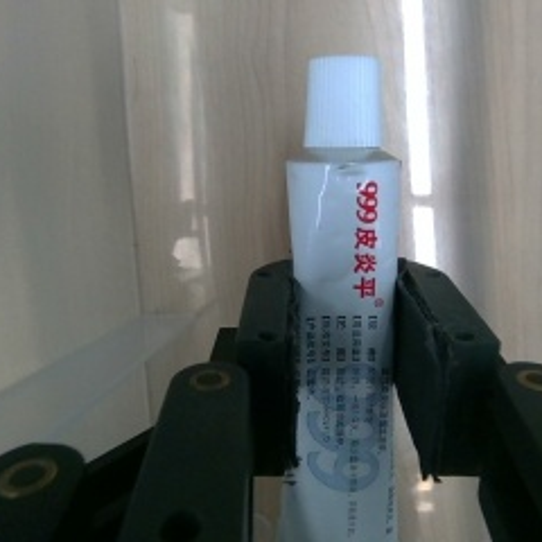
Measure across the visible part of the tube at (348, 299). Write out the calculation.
Physical size ≈ 1.7 cm
Edges: (300, 299), (391, 299)
Apparent size = 391 − 300 = 91 px
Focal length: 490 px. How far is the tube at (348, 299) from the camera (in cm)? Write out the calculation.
Depth = focal length × physical size ÷ apparent size = 490 × 1.7 ÷ 91 = 9.2 cm
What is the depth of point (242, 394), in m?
0.069
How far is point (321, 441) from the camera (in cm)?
9.5
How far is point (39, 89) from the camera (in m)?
0.130
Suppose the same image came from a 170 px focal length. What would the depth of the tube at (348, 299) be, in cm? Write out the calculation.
Depth = focal length × physical size ÷ apparent size = 170 × 1.7 ÷ 91 = 3.2 cm
